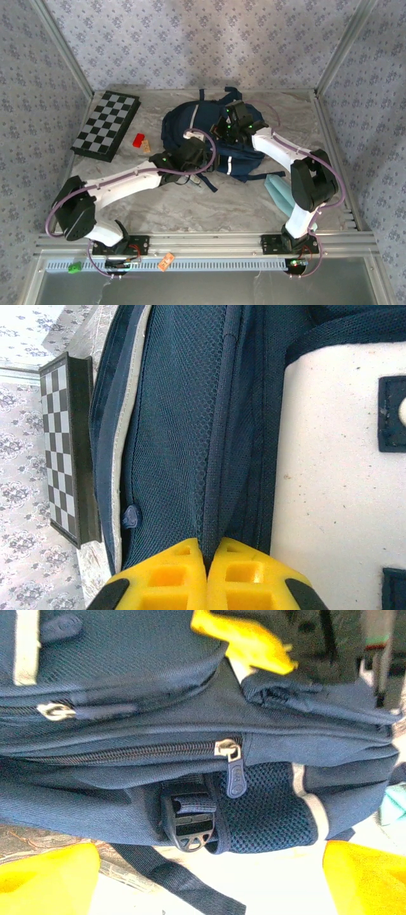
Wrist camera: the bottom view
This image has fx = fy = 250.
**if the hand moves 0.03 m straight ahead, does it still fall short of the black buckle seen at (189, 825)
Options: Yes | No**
Yes

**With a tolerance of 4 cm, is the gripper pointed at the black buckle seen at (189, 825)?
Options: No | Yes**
Yes

